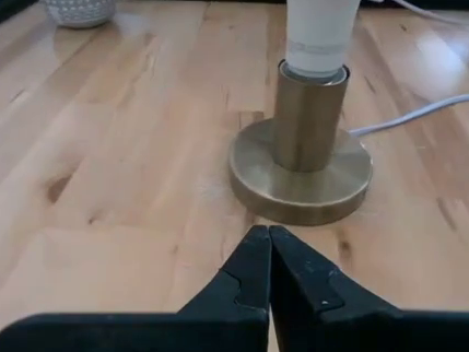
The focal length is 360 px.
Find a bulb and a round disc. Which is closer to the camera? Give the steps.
Bulb: at (323, 0), depth ≈ 16.3 cm
Round disc: at (294, 198), depth ≈ 21.5 cm
Comparison: 16.3 < 21.5
Closer to the camera: bulb
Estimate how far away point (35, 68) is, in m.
0.381
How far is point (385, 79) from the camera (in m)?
0.375
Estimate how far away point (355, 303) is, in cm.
6.1
